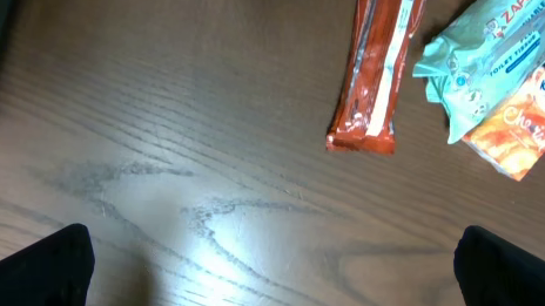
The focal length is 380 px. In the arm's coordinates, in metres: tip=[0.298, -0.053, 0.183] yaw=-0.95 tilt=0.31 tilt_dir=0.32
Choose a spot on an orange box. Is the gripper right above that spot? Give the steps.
Orange box: pixel (511, 140)
Spot straight below the gripper: (247, 116)
Offset right in the picture ≈ 0.190 m
Offset up in the picture ≈ -0.013 m
Picture right, in the arm's axes = (cos(yaw), sin(yaw)) = (cos(-0.95), sin(-0.95)) = (0.582, -0.813)
Picture up, in the arm's axes = (-sin(yaw), cos(yaw)) = (0.813, 0.582)
Move = offset right × picture right + offset up × picture up = 0.190 × (0.582, -0.813) + (-0.013) × (0.813, 0.582) = (0.100, -0.162) m
New position = tip + move = (0.298, -0.053) + (0.100, -0.162) = (0.398, -0.215) m
Length of the move = √(0.100² + (-0.162)²) = 0.190 m
Lined up (within 0.02 m)? 0.190 ≥ 0.02, so no
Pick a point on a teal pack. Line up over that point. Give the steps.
Teal pack: pixel (513, 28)
Spot straight below the gripper: (247, 116)
Offset right in the picture ≈ 0.176 m
Offset up in the picture ≈ 0.066 m
Picture right, in the arm's axes = (cos(yaw), sin(yaw)) = (cos(-0.95), sin(-0.95)) = (0.582, -0.813)
Picture up, in the arm's axes = (-sin(yaw), cos(yaw)) = (0.813, 0.582)
Move = offset right × picture right + offset up × picture up = 0.176 × (0.582, -0.813) + 0.066 × (0.813, 0.582) = (0.156, -0.105) m
New position = tip + move = (0.298, -0.053) + (0.156, -0.105) = (0.454, -0.158) m
Length of the move = √(0.156² + (-0.105)²) = 0.188 m
Lined up before the move (within 0.02 m)? 0.188 ≥ 0.02, so no
